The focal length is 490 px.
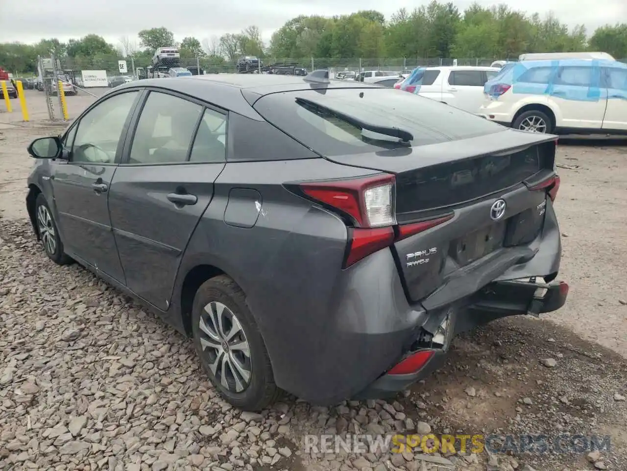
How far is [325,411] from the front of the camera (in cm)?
259

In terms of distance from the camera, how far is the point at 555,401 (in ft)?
8.62

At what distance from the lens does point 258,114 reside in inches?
95.0

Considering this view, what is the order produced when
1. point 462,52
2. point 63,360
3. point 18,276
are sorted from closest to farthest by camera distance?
point 63,360 → point 18,276 → point 462,52

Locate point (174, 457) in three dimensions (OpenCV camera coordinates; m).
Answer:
(-0.65, 1.04, 2.31)

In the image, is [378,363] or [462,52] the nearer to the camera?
[378,363]

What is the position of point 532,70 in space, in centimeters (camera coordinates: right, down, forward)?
(474, -357, 1065)

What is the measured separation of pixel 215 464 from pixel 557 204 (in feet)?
18.9

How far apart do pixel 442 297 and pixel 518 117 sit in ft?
32.1

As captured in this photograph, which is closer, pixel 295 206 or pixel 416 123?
pixel 295 206

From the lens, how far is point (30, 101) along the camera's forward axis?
102 feet

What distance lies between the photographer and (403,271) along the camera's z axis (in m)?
1.98

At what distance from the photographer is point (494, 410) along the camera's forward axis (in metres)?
2.56

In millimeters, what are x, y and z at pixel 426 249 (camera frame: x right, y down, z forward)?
(467, 58, 2033)

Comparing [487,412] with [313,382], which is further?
[487,412]

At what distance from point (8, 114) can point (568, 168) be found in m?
23.1

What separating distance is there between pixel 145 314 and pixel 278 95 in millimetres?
1987

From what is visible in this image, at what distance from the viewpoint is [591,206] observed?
638 cm

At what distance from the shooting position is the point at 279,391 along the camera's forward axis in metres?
2.43

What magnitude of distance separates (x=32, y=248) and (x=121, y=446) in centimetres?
343

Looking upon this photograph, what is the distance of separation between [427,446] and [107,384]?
182 cm

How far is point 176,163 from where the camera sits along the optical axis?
8.96 ft

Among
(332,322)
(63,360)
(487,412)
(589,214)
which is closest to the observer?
(332,322)
